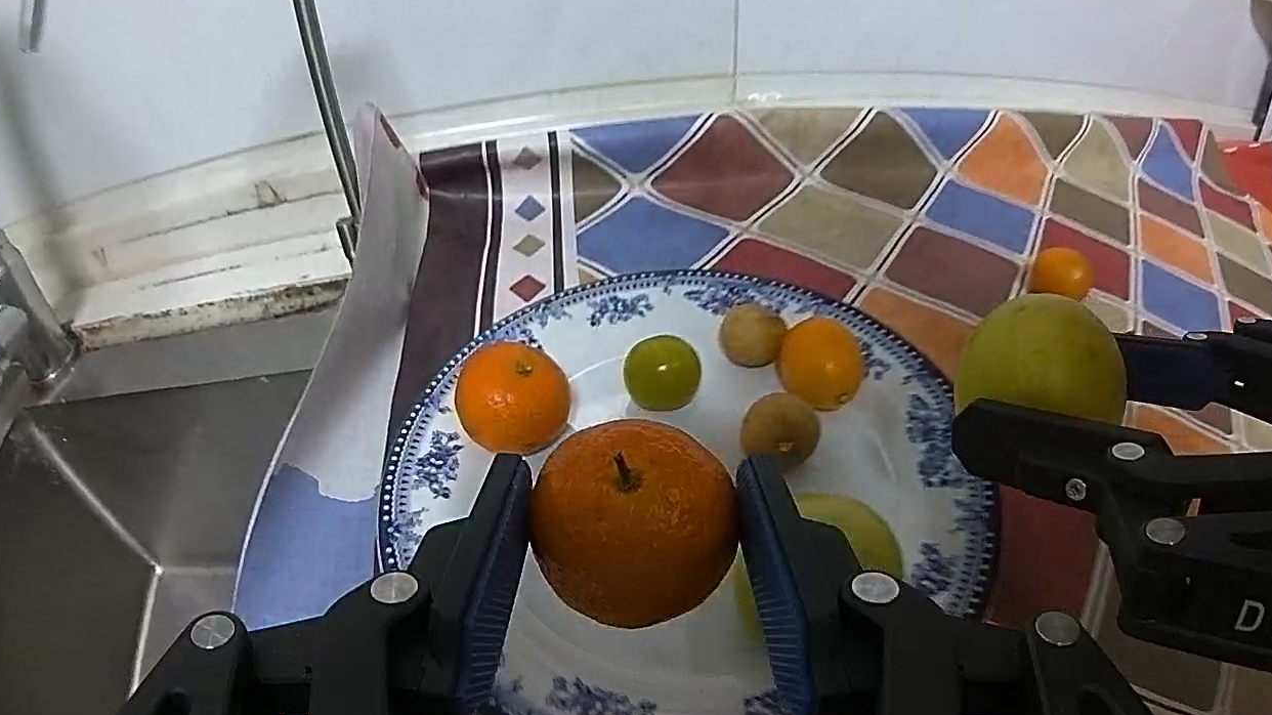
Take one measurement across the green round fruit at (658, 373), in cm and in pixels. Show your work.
Actual span ≈ 2.9 cm
Edges: (624, 373), (701, 373)
Span in the image = 701 - 624 = 77 px
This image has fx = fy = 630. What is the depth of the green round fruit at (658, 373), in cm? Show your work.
Distance = focal length × actual span / span in the image = 630 × 2.9 / 77 = 23.7 cm
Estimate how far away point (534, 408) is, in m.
0.21
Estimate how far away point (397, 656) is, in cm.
6.6
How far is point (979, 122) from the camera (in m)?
0.38
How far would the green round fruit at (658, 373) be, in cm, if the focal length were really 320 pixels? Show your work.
Distance = focal length × actual span / span in the image = 320 × 2.9 / 77 = 12.1 cm
